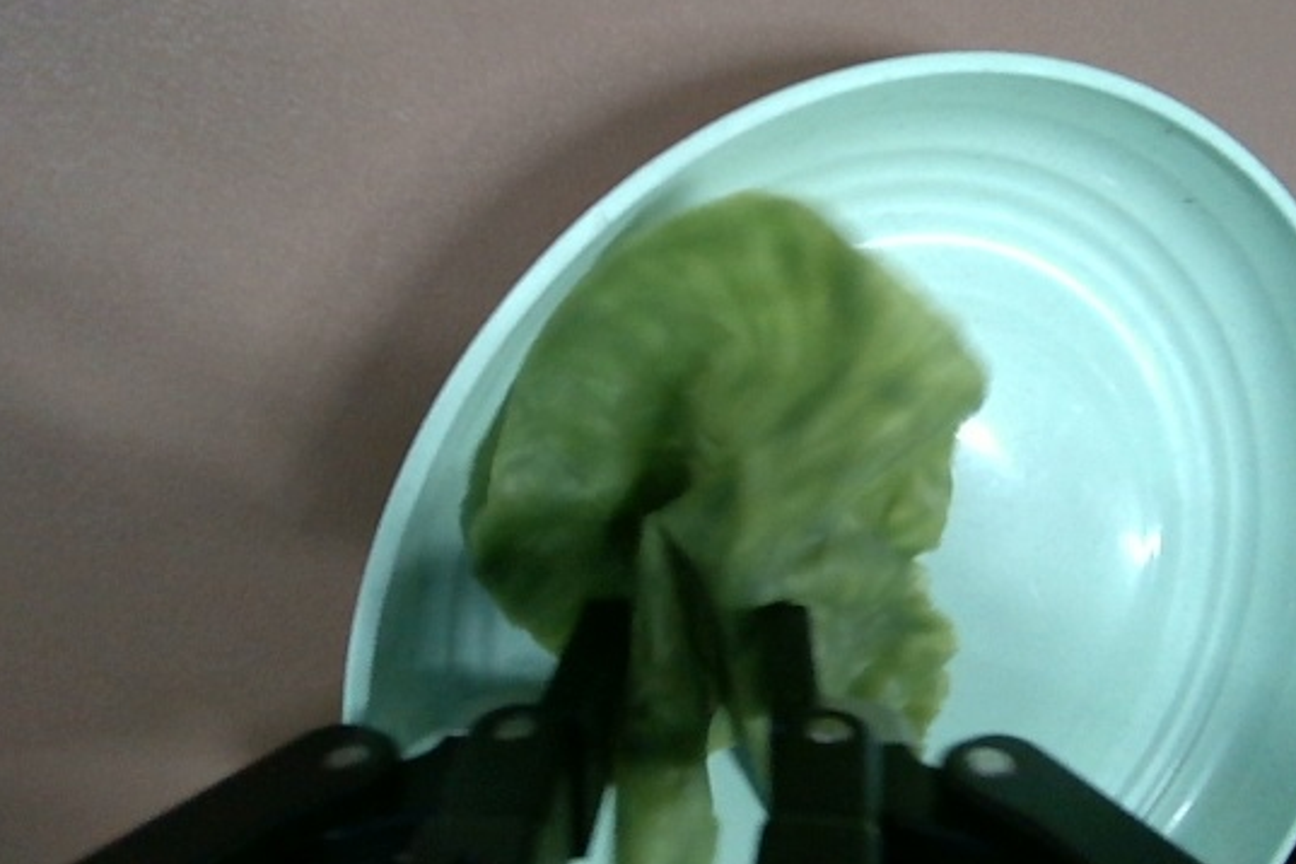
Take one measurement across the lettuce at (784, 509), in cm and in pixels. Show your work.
Actual size ≈ 7.9 cm
Edge pixels: (514, 622), (955, 439)
Size in pixels = √((955 - 514)² + (622 - 439)²) = 477 px
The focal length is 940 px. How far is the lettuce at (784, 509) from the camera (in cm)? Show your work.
Depth = focal length · actual size / size in pixels = 940 · 7.9 / 477 = 15.6 cm
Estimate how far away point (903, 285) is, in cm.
15.9
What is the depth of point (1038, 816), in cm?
10.0
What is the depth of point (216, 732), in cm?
14.2
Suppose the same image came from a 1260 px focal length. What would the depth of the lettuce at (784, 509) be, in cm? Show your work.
Depth = focal length · actual size / size in pixels = 1260 · 7.9 / 477 = 20.9 cm
